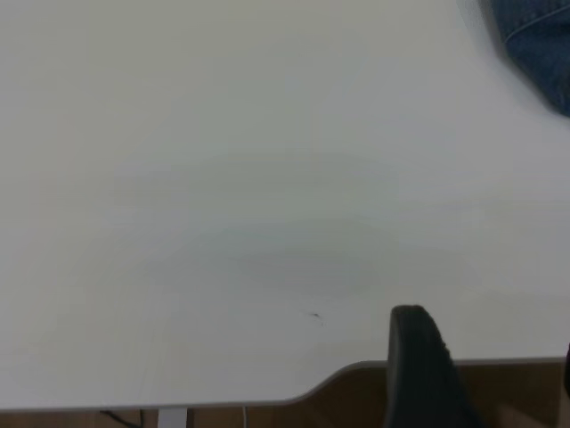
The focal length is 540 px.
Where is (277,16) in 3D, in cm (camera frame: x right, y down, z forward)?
(-1.3, -19.6, 52.8)

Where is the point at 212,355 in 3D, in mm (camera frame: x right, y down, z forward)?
(-58, 99, 401)

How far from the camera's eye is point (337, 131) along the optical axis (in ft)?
1.563

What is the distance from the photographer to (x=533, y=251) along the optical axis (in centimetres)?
42.3

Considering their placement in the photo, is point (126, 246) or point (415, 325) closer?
point (415, 325)

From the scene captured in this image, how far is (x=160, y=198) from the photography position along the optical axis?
1.493 feet

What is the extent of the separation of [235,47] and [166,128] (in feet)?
0.343

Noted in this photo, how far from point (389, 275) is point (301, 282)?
6.8 cm

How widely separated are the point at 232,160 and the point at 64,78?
0.587 ft

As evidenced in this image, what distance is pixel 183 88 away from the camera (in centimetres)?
49.8

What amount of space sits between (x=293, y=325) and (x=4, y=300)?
0.731 ft

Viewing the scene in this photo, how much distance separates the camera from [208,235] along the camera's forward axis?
1.446ft

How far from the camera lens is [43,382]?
397 millimetres

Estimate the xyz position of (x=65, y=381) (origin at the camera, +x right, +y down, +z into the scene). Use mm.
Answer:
(-163, 116, 397)

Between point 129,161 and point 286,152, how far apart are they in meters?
0.135

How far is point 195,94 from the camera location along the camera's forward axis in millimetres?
495

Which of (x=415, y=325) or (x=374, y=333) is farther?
(x=374, y=333)

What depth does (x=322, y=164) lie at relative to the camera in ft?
1.521

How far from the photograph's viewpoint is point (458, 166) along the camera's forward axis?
0.464 meters

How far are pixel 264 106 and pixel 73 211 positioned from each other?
0.185 meters
